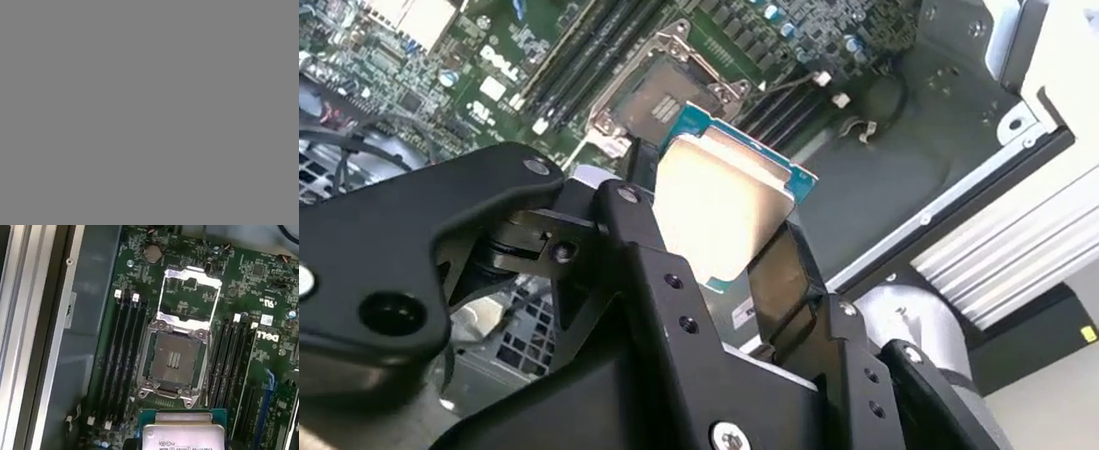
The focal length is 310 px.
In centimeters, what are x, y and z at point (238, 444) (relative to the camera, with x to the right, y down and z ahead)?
(4.3, 5.1, 14.4)

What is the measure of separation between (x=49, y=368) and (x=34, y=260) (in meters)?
0.23

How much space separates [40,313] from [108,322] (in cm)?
15.0

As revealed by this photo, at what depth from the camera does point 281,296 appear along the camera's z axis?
350 mm

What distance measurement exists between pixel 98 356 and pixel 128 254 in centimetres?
12.4

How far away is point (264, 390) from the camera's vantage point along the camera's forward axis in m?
0.35

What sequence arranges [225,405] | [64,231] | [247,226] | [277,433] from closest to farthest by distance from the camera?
[64,231] → [277,433] → [225,405] → [247,226]

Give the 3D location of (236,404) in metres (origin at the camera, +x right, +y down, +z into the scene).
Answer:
(0.101, 0.078, 0.349)

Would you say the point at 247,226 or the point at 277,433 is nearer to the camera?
the point at 277,433

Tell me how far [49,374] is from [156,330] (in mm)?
165

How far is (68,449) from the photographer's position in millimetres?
330

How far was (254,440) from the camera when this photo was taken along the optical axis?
13.63 inches

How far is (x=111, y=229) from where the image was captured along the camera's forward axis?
12.71 inches

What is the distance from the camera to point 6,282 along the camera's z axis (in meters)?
0.39

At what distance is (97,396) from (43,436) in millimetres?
143

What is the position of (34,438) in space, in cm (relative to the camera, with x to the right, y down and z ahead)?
(-8.1, 7.1, 21.4)

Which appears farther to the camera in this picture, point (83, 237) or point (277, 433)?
point (277, 433)

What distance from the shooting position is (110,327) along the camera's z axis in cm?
36.0

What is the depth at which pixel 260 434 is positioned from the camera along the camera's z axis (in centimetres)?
34.1

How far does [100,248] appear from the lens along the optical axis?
0.964 ft

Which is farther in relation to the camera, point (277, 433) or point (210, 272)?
point (210, 272)

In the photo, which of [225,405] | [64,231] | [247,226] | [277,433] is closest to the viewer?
[64,231]

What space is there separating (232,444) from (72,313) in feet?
0.55
